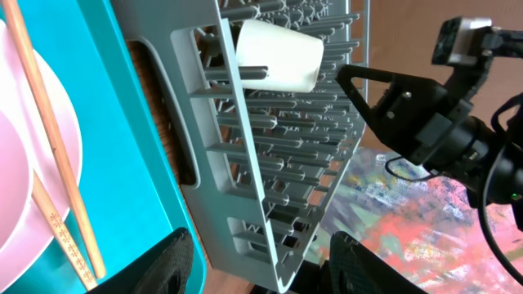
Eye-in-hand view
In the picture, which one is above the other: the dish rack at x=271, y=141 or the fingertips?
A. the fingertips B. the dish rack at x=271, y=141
B
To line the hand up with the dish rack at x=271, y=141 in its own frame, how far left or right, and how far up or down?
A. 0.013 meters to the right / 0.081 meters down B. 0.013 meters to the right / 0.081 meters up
A
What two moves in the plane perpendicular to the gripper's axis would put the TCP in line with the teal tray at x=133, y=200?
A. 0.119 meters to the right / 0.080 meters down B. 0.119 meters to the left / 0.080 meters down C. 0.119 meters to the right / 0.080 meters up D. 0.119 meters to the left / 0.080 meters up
B
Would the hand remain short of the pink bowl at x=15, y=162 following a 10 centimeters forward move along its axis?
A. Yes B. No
B
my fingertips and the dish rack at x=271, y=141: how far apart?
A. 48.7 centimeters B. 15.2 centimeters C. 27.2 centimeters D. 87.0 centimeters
C
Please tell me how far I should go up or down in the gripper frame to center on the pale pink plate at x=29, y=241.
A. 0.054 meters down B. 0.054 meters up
A
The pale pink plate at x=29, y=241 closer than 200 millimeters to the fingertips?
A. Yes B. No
A
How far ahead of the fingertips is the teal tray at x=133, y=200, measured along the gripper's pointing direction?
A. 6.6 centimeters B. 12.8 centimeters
B
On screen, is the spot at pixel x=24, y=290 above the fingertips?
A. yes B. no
B
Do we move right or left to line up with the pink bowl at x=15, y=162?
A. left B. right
A
